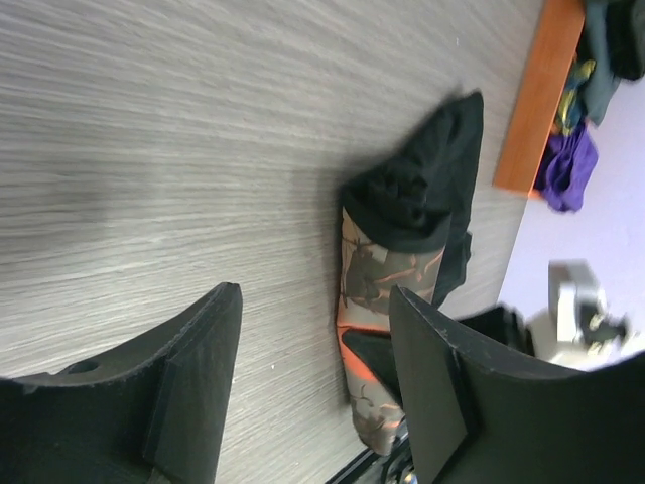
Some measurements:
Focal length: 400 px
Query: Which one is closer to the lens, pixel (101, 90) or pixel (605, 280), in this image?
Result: pixel (101, 90)
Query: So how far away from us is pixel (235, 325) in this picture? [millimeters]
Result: 133
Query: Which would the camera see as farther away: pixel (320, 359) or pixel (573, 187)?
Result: pixel (573, 187)
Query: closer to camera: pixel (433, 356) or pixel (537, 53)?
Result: pixel (433, 356)
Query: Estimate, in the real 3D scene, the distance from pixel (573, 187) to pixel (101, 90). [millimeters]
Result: 579
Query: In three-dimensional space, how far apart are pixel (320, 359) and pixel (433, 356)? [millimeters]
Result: 246
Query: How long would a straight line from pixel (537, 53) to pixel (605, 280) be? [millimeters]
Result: 413
